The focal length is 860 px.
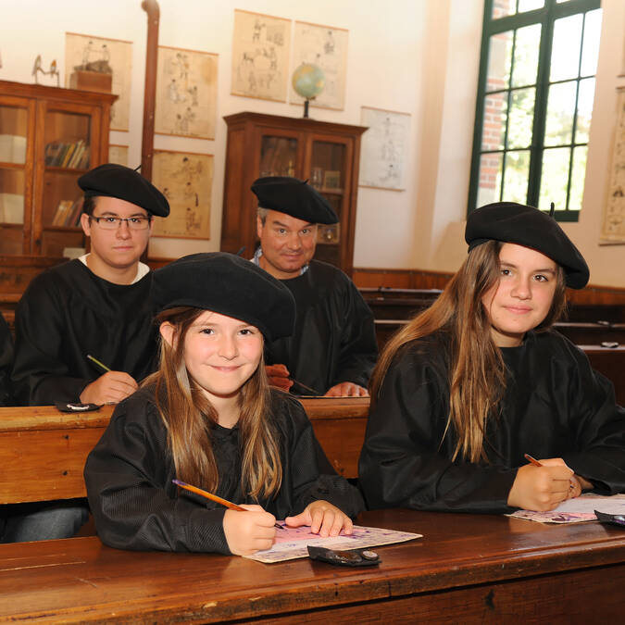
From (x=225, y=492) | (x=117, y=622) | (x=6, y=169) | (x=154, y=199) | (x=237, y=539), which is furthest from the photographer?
(x=6, y=169)

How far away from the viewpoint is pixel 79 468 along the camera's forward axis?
2393 millimetres

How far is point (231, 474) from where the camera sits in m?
2.04

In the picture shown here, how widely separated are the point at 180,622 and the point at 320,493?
77 centimetres

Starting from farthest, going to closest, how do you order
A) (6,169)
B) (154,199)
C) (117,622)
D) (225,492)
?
(6,169), (154,199), (225,492), (117,622)

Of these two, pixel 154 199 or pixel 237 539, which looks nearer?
pixel 237 539

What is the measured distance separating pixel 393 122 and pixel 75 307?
22.1 feet

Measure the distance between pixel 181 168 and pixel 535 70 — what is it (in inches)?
152

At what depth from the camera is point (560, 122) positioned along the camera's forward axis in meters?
8.75

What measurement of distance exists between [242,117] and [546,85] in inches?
125

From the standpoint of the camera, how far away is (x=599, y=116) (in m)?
7.94

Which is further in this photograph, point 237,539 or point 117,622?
point 237,539

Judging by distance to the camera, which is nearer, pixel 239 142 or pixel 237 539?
pixel 237 539

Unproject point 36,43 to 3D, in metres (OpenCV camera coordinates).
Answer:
(-2.47, -2.41, 7.72)

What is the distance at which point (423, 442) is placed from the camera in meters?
2.27

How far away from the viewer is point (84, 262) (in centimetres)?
358

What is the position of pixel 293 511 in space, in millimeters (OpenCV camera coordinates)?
(-45, 489, 2115)

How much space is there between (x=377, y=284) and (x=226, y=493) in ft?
25.5

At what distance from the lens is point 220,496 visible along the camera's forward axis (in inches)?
80.8

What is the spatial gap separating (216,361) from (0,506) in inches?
50.4

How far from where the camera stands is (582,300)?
8.05 metres

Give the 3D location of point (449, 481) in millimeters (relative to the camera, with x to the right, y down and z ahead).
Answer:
(341, 420, 2145)

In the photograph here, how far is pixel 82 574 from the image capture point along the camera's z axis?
147 cm
